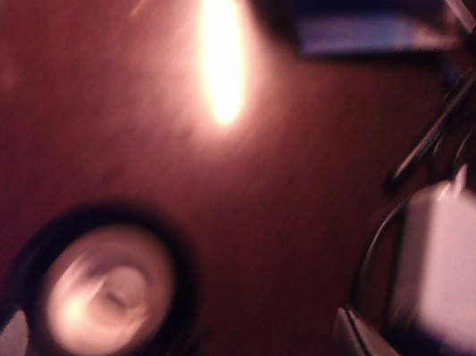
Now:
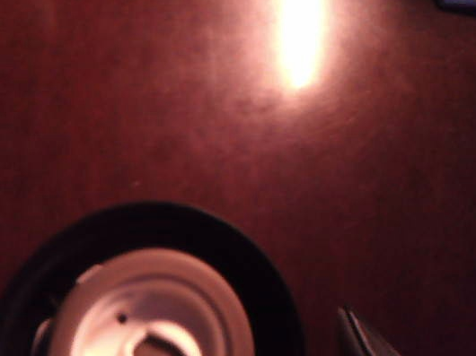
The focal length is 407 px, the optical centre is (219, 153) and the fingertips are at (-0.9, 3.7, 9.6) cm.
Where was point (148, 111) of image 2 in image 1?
[101, 145]
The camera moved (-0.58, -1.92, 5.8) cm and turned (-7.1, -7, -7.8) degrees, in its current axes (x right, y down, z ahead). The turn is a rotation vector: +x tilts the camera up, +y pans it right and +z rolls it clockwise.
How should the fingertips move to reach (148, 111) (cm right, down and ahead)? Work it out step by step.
Match in image 1: (101, 145)
Lens distortion: small
Corrected for the turn = (101, 145) rotated by (7.1, 7, 7.8) degrees = (158, 83)
Parallax in y = 83 − 111 = -28 px
Pixels from centre = 83 − 153 = -70 px
Depth = (focal length × move down − pixels from centre × move ahead) ÷ parallax = (407 × (-1.92) − (-70) × 5.8) ÷ (-28) = (-781.44 − (-406)) ÷ (-28) = -375.44 ÷ (-28) = 13.4 cm
Right of the camera = (x − centre x) × depth ÷ focal length = (148 − 219) × 13.4 ÷ 407 = -2.3 cm
Down from the camera = (y − centre y) × depth ÷ focal length = (111 − 153) × 13.4 ÷ 407 = -1.4 cm
Offset = (right, down, depth) − fingertips = (-2.3, -1.4, 13.4) − (-0.9, 3.7, 9.6) = (-1.4, -5.1, 3.8) cm
Would the fingertips close on that exact spot? no
